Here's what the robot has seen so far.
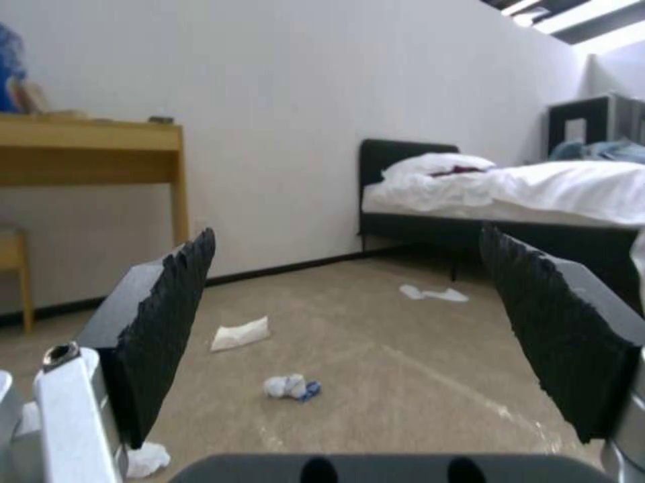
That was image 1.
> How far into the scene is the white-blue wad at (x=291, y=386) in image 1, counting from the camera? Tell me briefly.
About 1.08 meters.
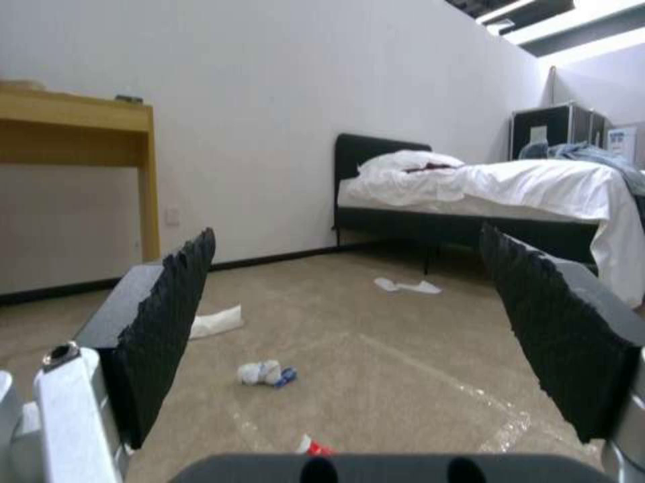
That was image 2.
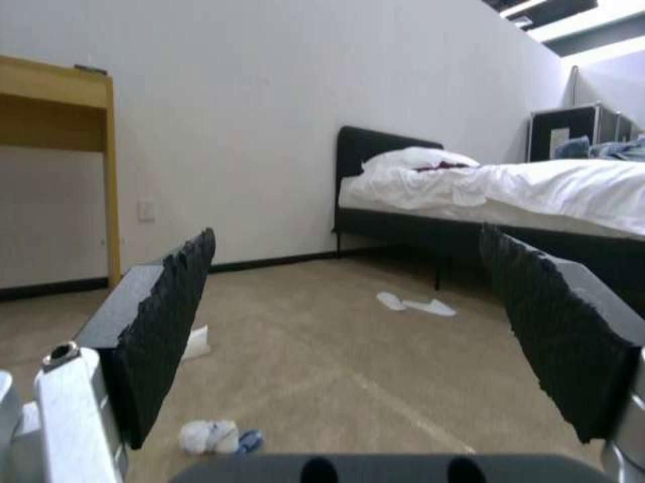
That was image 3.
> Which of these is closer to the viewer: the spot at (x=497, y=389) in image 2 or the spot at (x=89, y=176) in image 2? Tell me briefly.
The spot at (x=497, y=389) in image 2 is closer to the camera.
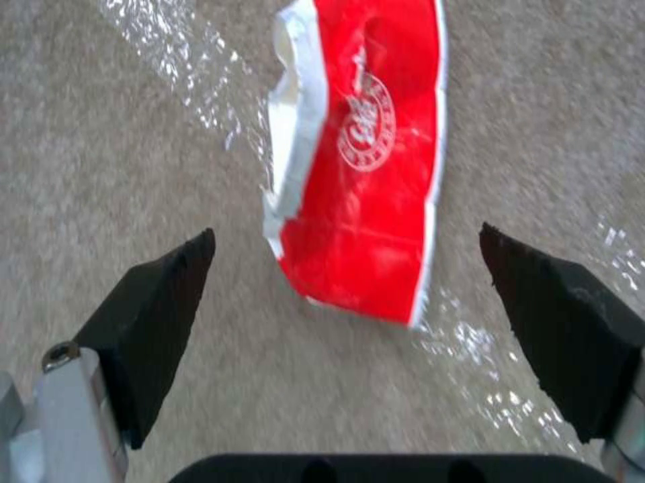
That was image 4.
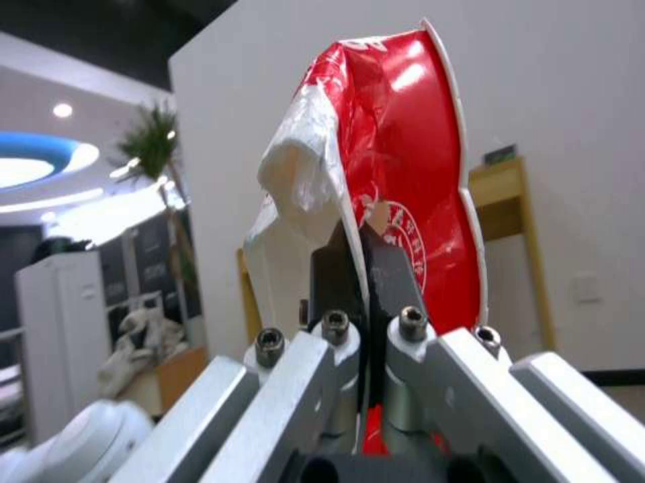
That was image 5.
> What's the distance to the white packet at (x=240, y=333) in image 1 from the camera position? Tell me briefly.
About 1.48 meters.
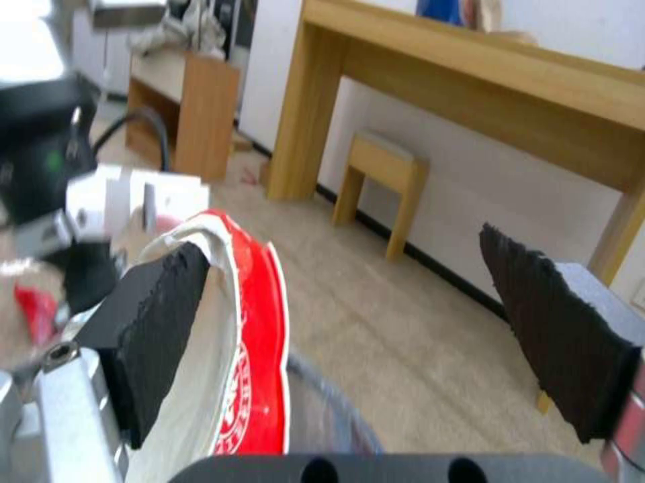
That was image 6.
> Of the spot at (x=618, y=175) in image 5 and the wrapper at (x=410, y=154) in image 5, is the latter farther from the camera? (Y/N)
N
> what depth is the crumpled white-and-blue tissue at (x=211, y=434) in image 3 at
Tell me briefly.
0.75 meters.
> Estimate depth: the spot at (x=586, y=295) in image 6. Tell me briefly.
0.08 meters, roughly.
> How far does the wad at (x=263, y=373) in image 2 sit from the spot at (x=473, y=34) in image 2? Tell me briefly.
It comes to 4.47 meters.
